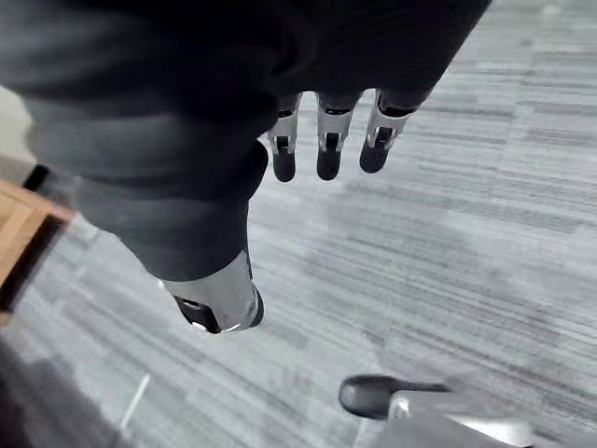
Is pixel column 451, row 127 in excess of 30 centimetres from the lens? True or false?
True
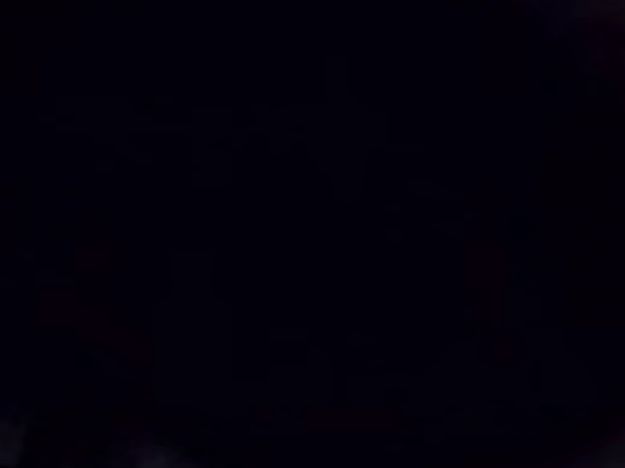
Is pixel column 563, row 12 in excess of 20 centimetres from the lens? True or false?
False
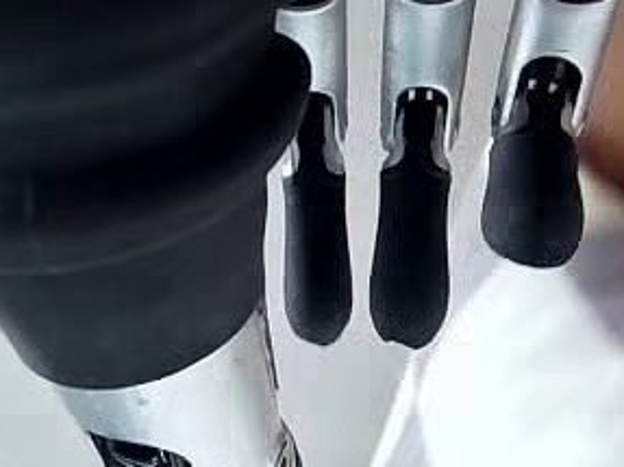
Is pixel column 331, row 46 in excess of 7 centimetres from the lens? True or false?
True
